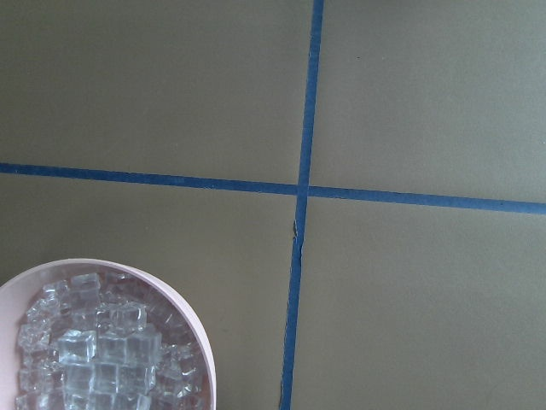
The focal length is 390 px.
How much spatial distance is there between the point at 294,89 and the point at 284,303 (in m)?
0.208

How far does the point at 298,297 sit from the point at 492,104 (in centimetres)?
26.1

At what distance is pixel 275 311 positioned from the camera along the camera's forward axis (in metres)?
0.379

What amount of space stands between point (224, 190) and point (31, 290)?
0.607ft

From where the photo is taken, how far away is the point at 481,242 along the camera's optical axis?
371 mm

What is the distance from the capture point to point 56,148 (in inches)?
15.71

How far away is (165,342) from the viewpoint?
12.95 inches

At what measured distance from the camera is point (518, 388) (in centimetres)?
36.3

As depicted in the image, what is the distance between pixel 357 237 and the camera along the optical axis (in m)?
0.378

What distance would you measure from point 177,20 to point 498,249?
383mm

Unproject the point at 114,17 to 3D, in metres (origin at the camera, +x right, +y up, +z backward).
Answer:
(-0.162, 0.189, -0.400)

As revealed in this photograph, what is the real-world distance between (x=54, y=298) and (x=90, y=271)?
39 millimetres

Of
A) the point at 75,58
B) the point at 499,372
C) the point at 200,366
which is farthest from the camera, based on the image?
the point at 75,58

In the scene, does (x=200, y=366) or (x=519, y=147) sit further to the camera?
(x=519, y=147)

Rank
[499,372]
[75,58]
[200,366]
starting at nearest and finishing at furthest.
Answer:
[200,366] < [499,372] < [75,58]

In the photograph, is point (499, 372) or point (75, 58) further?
point (75, 58)

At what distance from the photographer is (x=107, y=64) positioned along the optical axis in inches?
15.71

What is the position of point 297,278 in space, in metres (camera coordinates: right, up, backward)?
(0.022, -0.071, -0.379)

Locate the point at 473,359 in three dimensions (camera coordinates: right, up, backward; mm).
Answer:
(186, -145, -367)

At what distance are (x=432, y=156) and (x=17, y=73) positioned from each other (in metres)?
0.425

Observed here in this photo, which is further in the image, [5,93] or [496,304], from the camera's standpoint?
[5,93]

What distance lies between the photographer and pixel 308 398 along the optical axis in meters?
0.374

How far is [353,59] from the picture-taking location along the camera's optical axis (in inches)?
15.10
